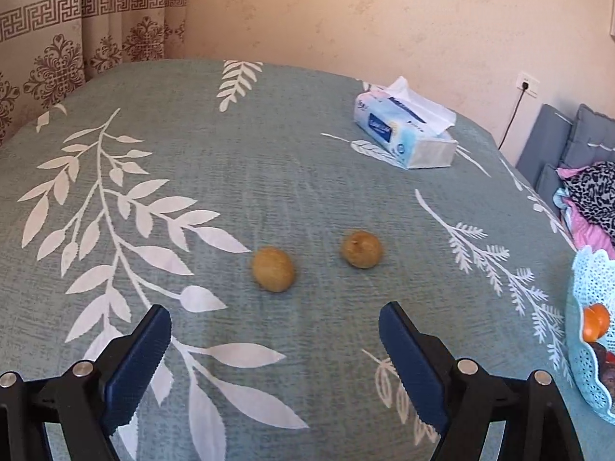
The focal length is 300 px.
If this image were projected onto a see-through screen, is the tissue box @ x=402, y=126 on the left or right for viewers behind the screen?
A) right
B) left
B)
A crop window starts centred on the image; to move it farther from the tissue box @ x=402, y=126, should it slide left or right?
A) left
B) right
A)
